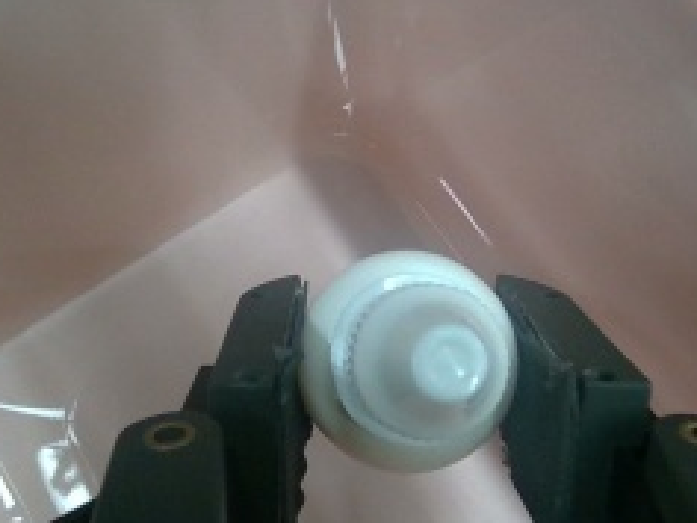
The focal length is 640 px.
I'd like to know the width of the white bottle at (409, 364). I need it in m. 0.028 metres
